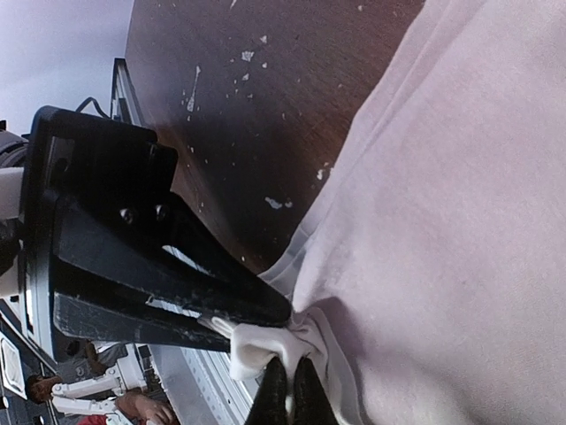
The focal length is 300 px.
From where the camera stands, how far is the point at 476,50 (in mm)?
52

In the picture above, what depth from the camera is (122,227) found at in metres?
0.085

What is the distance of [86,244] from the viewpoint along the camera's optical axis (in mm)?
77

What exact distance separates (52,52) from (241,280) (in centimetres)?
56.5

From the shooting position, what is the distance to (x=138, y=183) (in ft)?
0.406

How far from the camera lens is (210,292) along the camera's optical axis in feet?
0.286

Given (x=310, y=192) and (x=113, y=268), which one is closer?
(x=113, y=268)

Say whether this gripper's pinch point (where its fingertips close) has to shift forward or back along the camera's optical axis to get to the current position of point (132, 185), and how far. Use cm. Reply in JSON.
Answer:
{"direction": "forward", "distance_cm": 3.1}

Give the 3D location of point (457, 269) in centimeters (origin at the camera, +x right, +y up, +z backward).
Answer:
(4.2, -1.5, -6.5)

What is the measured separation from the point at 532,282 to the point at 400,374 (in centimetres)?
5.0

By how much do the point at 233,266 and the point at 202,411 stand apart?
0.970 ft

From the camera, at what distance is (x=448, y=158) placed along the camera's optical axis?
0.209 feet

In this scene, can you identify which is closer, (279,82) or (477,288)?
(477,288)

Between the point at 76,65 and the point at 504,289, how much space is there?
0.634 meters

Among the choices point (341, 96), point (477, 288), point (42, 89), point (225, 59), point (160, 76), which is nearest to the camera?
point (477, 288)

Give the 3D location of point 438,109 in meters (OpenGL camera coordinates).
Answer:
(0.036, 0.024, -0.063)

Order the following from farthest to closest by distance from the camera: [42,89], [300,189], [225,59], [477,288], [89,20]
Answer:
1. [42,89]
2. [89,20]
3. [225,59]
4. [300,189]
5. [477,288]

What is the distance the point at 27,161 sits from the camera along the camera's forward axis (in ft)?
0.242

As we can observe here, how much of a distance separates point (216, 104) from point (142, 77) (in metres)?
0.209

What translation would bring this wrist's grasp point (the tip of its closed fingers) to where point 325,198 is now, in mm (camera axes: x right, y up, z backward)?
(11, 59, -6)

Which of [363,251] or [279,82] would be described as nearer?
[363,251]

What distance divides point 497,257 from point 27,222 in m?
0.142

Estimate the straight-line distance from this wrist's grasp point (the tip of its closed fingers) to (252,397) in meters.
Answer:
0.116

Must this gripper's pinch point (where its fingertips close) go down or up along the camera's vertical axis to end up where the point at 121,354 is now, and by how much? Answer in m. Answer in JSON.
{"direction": "down", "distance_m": 0.421}

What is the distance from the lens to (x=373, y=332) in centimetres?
8.7

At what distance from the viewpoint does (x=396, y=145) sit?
0.242ft

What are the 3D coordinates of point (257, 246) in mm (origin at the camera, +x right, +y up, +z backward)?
(-13, -17, -137)
